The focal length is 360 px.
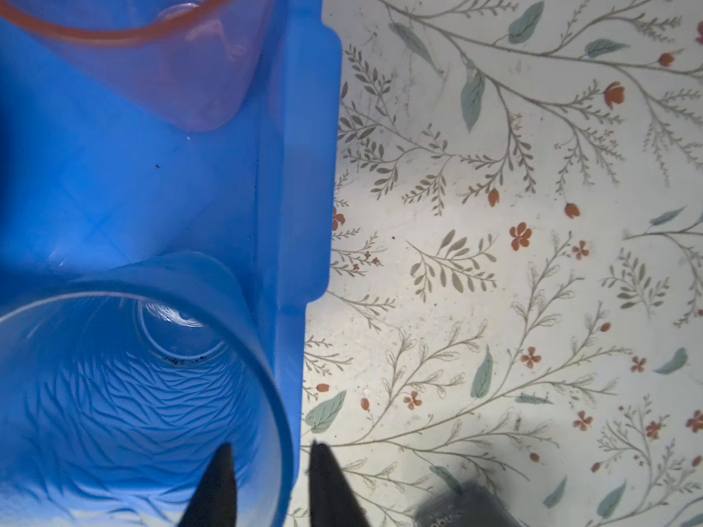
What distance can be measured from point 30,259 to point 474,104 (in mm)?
281

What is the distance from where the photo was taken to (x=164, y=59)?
0.08 m

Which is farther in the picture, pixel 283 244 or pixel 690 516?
pixel 690 516

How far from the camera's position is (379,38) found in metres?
0.23

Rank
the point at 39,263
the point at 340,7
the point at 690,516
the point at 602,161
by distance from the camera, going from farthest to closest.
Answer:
the point at 690,516 > the point at 602,161 > the point at 340,7 > the point at 39,263

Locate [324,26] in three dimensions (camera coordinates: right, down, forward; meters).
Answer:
(-0.010, -0.075, 0.123)

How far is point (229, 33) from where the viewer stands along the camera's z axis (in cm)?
8.5

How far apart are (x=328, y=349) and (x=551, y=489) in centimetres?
19.5

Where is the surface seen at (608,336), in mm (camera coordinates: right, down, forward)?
(173, 47, 300)

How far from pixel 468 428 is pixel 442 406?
2.6 cm

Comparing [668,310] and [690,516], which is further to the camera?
[690,516]

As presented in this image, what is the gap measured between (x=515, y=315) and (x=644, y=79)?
0.548 ft

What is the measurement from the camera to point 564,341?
0.29 metres

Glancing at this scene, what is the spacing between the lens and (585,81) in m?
0.27

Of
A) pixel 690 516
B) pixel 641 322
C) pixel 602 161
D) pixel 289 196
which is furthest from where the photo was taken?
pixel 690 516

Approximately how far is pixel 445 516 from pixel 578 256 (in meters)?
0.19

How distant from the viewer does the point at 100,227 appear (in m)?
0.18

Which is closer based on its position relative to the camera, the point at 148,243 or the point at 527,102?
the point at 148,243

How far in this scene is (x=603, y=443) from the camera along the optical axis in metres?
0.31

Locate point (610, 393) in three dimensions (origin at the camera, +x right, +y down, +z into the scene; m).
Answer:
(0.178, 0.086, 0.306)

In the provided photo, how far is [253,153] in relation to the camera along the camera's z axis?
20.5 cm

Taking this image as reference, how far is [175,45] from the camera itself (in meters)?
0.07

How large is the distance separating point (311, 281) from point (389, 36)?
17.0 cm
